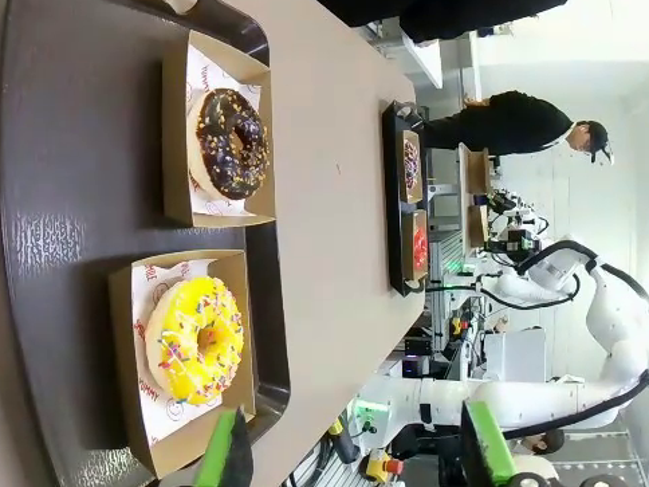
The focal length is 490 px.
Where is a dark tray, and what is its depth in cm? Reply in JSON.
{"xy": [79, 172], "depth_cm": 26.5}
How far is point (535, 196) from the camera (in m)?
4.409
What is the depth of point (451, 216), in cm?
298.1
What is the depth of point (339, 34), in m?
0.712
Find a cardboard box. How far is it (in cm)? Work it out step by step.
Pixel: (410, 195)
Endpoints: (406, 130), (412, 202)
Apparent size = √((412 - 406)² + (202 - 130)²) = 72 px
Physical size ≈ 14.9 cm
Distance = focal length · physical size / apparent size = 490 · 14.9 / 72 = 101.4 cm
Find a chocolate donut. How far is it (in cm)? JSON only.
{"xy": [225, 142], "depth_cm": 35.4}
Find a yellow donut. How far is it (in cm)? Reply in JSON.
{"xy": [193, 337], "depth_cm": 32.4}
